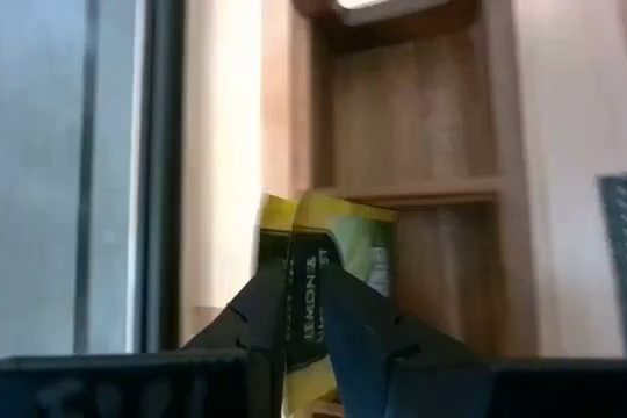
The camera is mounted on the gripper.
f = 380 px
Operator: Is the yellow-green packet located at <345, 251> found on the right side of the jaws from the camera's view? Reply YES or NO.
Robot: YES
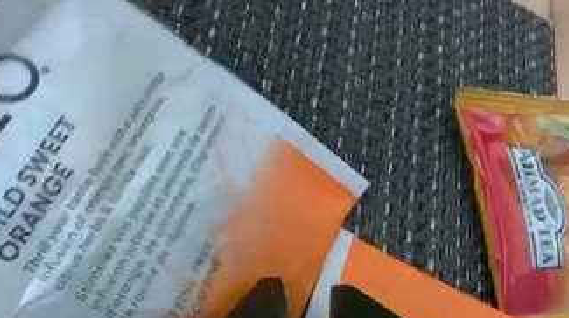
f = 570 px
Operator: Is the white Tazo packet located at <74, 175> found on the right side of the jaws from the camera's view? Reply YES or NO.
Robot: NO
